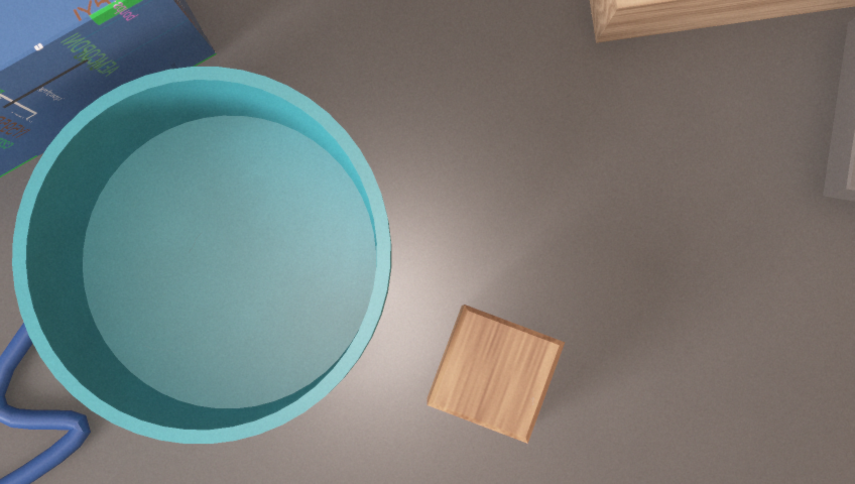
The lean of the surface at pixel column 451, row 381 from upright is 90 degrees.
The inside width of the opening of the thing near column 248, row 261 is 3.8in.
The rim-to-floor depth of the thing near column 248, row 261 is 1.6in.
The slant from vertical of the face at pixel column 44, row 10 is 90 degrees.
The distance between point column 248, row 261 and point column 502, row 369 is 3.4in.
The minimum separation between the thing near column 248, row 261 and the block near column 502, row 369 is 0.8in.
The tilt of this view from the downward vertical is 4 degrees.
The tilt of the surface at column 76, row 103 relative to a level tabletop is 90 degrees.
